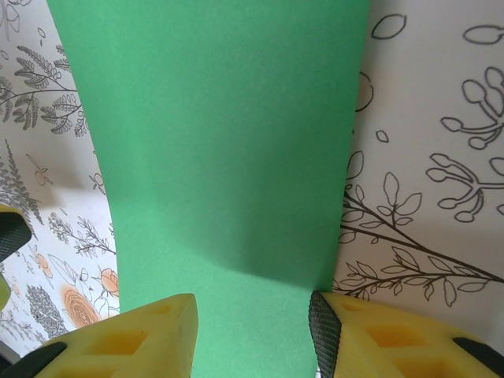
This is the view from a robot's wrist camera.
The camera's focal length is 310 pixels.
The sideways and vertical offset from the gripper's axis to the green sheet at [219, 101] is 1cm to the left and 6cm up.
